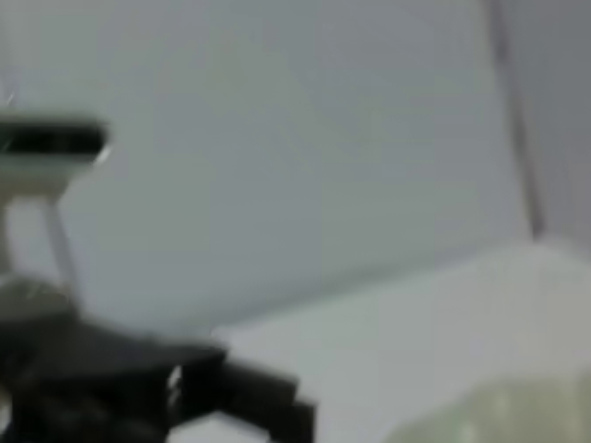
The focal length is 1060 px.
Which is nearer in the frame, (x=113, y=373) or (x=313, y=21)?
(x=113, y=373)

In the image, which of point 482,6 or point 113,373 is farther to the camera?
point 482,6

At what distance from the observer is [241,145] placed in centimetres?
88.2

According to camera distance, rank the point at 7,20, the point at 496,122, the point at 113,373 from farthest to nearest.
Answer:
1. the point at 496,122
2. the point at 7,20
3. the point at 113,373

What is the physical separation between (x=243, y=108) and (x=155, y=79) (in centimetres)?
7.7

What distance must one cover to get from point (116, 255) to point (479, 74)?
34.4cm

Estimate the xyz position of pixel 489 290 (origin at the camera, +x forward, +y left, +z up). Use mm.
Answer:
(865, -153, -54)

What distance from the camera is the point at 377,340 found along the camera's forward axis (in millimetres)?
816

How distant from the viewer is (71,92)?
2.747ft

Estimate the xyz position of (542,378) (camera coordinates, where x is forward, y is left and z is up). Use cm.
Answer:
(57.5, -12.8, -8.1)

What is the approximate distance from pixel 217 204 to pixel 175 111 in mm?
88

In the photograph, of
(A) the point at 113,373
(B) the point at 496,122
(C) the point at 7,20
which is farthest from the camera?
(B) the point at 496,122

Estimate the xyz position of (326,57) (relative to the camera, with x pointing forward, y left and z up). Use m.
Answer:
(0.881, -0.026, 0.137)

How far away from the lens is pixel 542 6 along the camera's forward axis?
2.716ft

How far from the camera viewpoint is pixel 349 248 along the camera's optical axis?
3.048 feet

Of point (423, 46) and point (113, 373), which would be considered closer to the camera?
point (113, 373)

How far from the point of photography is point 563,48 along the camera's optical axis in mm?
820

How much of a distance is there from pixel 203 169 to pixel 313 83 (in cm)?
11.7

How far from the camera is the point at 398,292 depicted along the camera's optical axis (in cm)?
90.1

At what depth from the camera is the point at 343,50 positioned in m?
0.882

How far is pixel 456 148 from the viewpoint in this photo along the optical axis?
92.8 centimetres

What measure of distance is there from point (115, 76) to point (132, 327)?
21.5cm

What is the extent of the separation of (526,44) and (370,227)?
20.1cm
